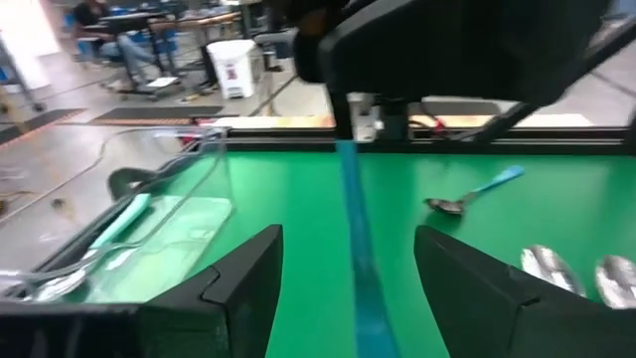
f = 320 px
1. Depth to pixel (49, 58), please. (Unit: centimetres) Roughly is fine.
About 467 centimetres.
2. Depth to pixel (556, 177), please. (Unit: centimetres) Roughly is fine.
About 44 centimetres.
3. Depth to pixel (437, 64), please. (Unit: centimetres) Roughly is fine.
About 8 centimetres.
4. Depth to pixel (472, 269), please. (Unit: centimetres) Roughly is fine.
About 7 centimetres.
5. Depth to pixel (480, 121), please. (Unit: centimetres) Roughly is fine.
About 59 centimetres.
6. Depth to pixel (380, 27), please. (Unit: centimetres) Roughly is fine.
About 8 centimetres.
